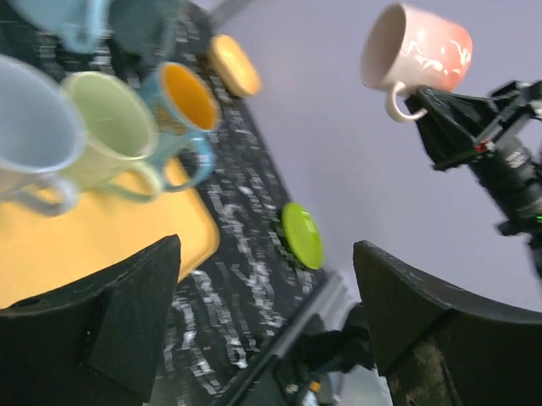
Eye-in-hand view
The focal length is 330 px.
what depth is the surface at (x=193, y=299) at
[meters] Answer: about 0.406 meters
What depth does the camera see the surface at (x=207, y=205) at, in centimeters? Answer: about 50.4 centimeters
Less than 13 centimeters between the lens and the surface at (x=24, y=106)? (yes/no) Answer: no
